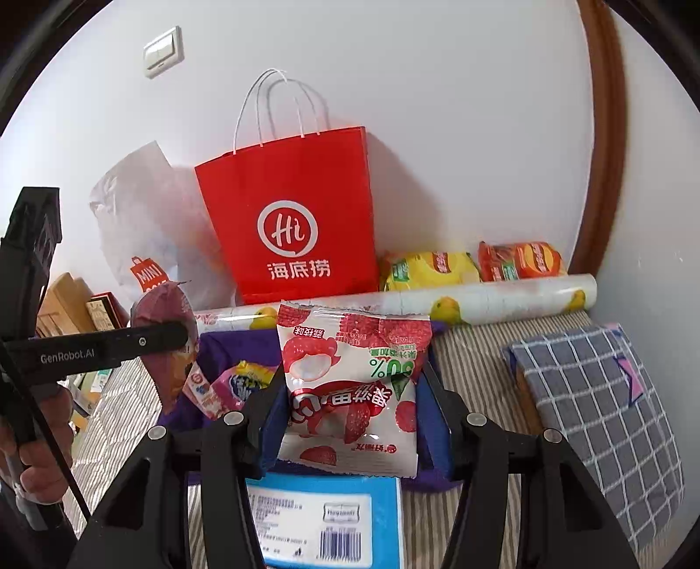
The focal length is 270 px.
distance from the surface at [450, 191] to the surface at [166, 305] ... 0.43 meters
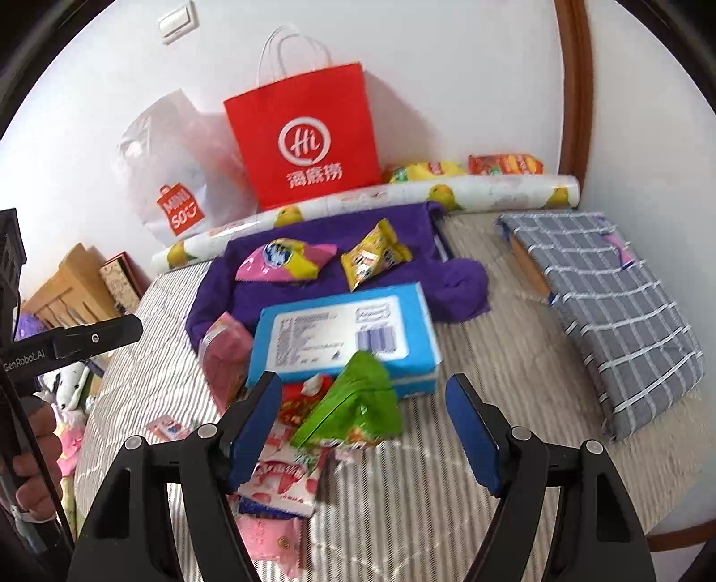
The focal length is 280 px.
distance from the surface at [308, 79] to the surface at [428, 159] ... 0.30 meters
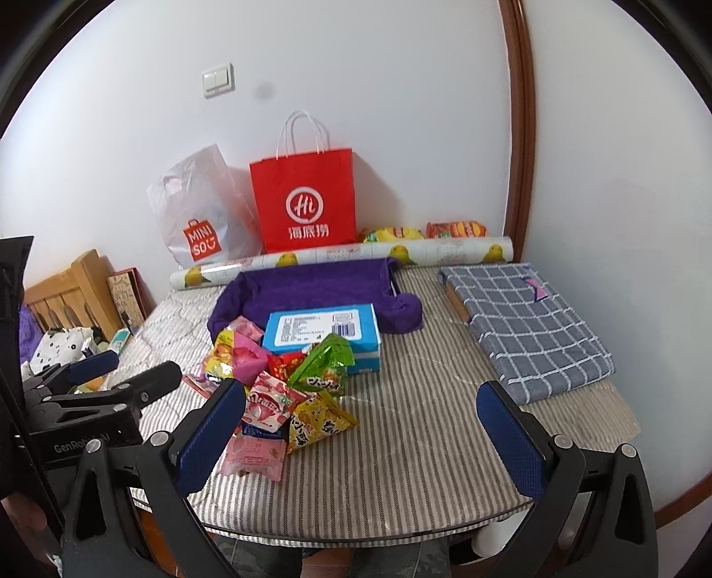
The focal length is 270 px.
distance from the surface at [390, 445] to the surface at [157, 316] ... 0.58 meters
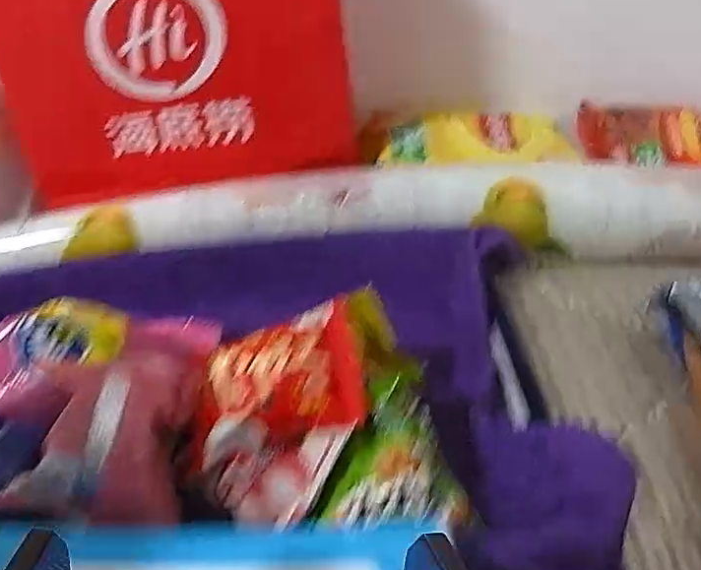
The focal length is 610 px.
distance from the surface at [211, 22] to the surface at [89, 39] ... 0.08 meters
